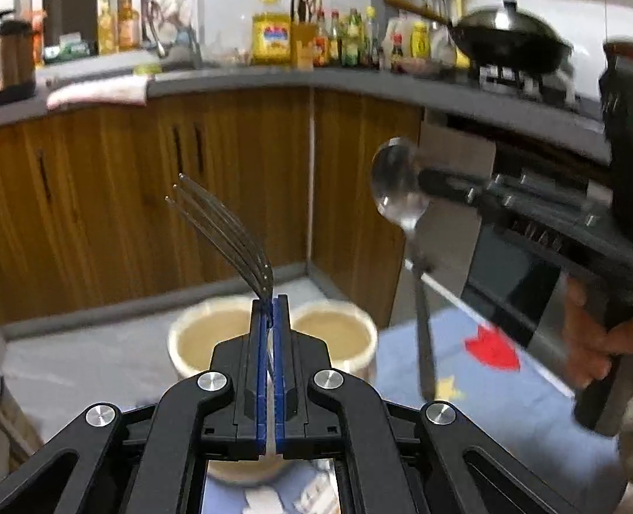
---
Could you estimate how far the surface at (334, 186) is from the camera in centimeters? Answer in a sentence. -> The surface at (334, 186) has a depth from the camera of 109 centimeters.
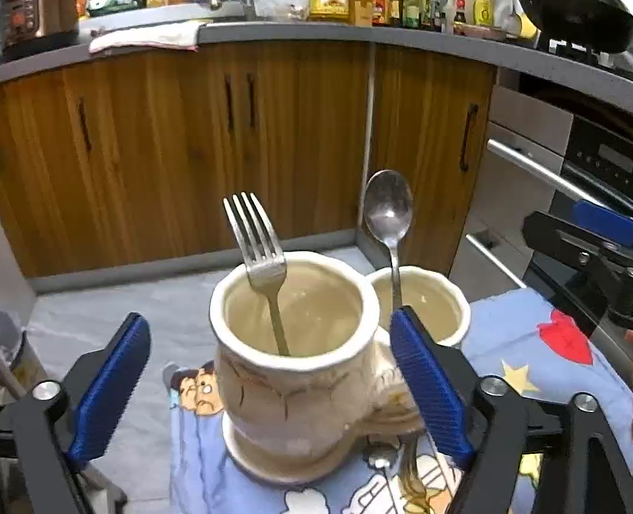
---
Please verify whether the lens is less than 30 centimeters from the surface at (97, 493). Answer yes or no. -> No
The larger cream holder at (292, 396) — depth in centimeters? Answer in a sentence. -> The estimated depth of the larger cream holder at (292, 396) from the camera is 16 centimeters.
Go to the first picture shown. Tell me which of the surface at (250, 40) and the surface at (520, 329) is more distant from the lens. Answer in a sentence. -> Of the surface at (250, 40) and the surface at (520, 329), the camera is farther from the surface at (250, 40).
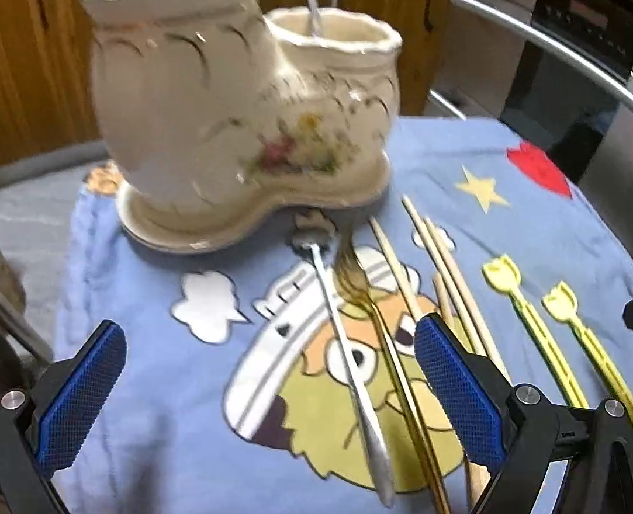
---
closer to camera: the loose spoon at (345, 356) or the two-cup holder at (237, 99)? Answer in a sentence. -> Between the loose spoon at (345, 356) and the two-cup holder at (237, 99), the one more in the foreground is the two-cup holder.
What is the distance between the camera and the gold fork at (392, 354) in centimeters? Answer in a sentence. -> From where the picture was taken, the gold fork at (392, 354) is about 18 centimeters away.
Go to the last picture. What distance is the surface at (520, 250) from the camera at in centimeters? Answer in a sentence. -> Seen from the camera, the surface at (520, 250) lies at a depth of 24 centimeters.
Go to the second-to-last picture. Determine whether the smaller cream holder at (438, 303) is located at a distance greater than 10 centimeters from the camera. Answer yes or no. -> Yes
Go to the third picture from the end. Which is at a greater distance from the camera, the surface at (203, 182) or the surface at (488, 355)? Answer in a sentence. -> Of the pair the surface at (203, 182) and the surface at (488, 355), the one farther out is the surface at (203, 182).
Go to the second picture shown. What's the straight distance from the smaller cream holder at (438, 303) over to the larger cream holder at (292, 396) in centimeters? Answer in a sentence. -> A straight line from the smaller cream holder at (438, 303) to the larger cream holder at (292, 396) would be 14 centimeters long.
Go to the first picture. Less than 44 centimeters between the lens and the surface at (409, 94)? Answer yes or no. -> No
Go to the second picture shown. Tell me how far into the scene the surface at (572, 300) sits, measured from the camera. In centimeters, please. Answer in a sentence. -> The distance between the lens and the surface at (572, 300) is 53 centimeters.
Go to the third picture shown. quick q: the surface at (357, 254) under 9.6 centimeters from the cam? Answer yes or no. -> No
